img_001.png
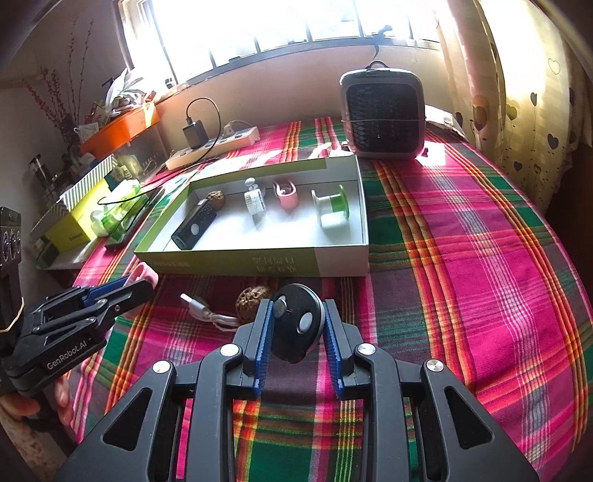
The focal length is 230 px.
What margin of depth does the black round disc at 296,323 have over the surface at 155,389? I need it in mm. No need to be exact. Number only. 56
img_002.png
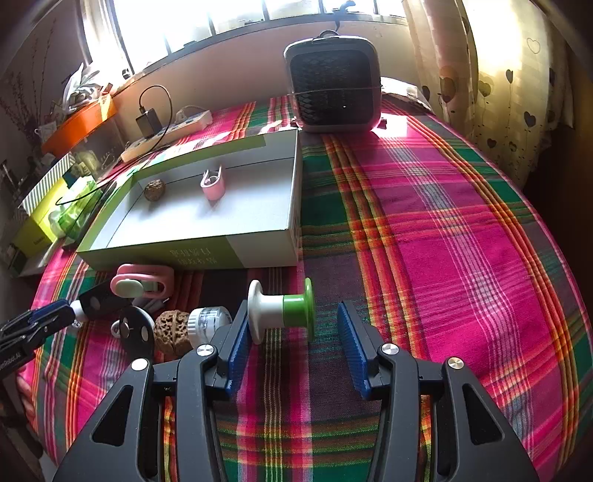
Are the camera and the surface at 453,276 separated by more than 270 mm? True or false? false
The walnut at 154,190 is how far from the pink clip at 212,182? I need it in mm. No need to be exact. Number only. 83
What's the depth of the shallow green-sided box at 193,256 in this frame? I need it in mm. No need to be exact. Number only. 150
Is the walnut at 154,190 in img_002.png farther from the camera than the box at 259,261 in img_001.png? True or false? true
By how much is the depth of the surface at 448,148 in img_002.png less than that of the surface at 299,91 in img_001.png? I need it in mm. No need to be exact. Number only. 283
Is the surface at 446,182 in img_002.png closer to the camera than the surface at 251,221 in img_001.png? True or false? true
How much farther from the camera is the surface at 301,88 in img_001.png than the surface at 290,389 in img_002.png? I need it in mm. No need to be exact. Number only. 398
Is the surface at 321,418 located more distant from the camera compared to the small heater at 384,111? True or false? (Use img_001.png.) false
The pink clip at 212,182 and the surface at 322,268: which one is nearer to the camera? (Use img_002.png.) surface at 322,268
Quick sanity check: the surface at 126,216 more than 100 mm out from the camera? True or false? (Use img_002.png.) true
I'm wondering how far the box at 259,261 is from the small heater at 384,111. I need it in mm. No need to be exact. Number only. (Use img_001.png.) 245
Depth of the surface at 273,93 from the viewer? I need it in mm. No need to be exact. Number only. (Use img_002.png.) 496
